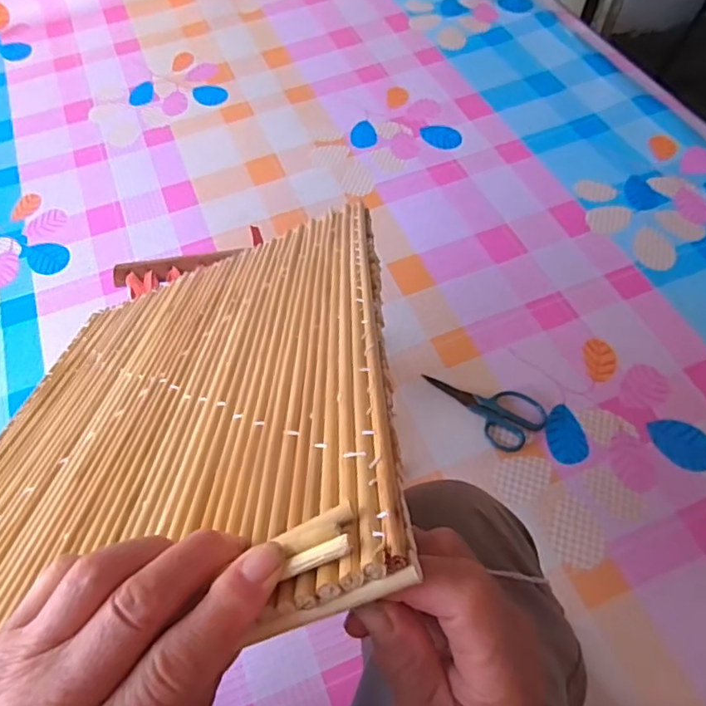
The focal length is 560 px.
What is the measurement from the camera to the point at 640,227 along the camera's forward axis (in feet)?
3.17

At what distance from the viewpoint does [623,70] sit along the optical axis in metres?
1.16

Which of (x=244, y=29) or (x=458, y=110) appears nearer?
(x=458, y=110)

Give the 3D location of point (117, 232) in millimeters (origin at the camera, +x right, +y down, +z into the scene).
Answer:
(-437, -222, 1005)

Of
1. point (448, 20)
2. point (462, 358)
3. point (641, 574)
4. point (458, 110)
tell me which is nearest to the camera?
point (641, 574)

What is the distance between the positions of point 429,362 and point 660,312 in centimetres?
36.8

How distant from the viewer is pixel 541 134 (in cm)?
108.5

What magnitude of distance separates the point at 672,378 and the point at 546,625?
1.943 feet

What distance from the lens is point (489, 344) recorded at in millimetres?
874

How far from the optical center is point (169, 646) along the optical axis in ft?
0.54

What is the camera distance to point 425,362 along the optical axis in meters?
0.85

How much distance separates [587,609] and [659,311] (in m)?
0.47

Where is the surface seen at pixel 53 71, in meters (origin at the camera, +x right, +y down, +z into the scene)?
(-0.682, -0.639, 1.226)

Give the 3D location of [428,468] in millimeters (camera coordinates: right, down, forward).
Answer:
(102, 159, 771)

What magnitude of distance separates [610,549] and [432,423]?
27.2cm

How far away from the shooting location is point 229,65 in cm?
123.6

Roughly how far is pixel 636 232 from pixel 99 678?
101.6 cm

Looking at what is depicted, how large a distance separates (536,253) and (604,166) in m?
0.24

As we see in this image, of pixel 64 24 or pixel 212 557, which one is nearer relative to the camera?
pixel 212 557

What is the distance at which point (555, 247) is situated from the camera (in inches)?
37.71

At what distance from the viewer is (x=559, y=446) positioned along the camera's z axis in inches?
31.20

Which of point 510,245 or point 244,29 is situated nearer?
point 510,245

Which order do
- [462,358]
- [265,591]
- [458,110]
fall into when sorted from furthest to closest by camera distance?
[458,110] → [462,358] → [265,591]
